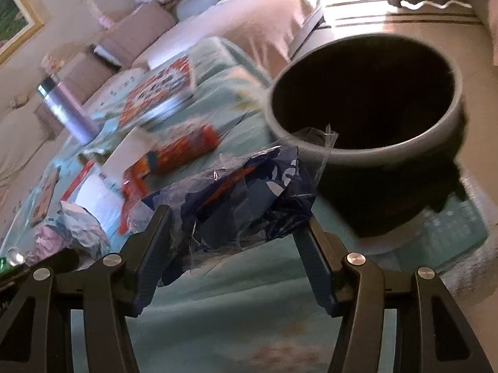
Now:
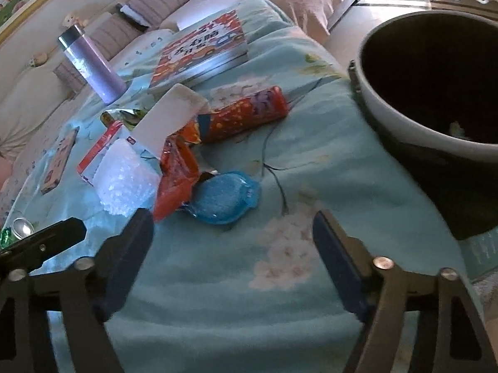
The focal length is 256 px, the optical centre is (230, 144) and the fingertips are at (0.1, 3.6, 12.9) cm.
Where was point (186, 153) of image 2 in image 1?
[140, 183]
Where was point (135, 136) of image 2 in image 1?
[105, 172]
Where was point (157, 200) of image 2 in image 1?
[120, 220]
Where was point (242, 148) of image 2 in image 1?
[184, 176]
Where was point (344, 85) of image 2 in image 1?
[261, 118]
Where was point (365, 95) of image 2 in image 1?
[270, 126]
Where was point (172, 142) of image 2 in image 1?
[128, 175]
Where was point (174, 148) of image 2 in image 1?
[131, 180]
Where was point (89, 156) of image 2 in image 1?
[70, 190]
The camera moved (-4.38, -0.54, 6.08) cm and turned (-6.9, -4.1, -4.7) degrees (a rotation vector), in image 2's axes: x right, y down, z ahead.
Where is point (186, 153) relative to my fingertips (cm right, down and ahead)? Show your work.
In image 1: (140, 183)
Lens distortion: too large to triangulate
Estimated depth ≈ 19.3 cm
Right of the camera = (x − centre x) × depth ÷ focal length = (186 − 230) × 19.3 ÷ 256 = -3.3 cm
Down from the camera = (y − centre y) × depth ÷ focal length = (153 − 144) × 19.3 ÷ 256 = 0.7 cm
Offset = (right, down, depth) − fingertips = (-3.3, 0.7, 19.3) − (0.1, 3.6, 12.9) = (-3.4, -2.9, 6.4) cm
Is that point where the fingertips would close? no
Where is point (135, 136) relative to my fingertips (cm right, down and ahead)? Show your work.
In image 1: (105, 172)
Lens distortion: too large to triangulate
Estimated depth ≈ 25.2 cm
Right of the camera ≈ -9.9 cm
Down from the camera ≈ -0.8 cm
Offset = (right, down, depth) − fingertips = (-9.9, -0.8, 25.2) − (0.1, 3.6, 12.9) = (-10.0, -4.4, 12.3) cm
Is that point where the fingertips would close? no
